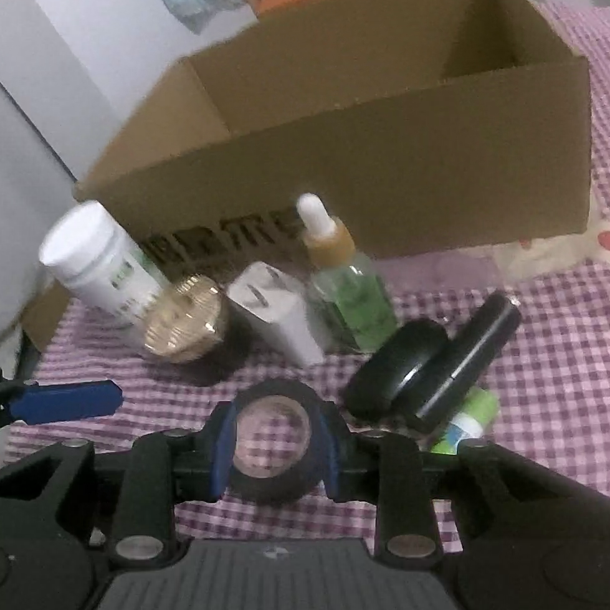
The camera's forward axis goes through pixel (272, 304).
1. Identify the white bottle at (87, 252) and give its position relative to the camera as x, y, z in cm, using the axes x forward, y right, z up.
[24.6, -10.5, 2.8]
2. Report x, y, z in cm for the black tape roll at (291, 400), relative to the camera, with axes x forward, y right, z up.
[23.6, 0.8, -5.0]
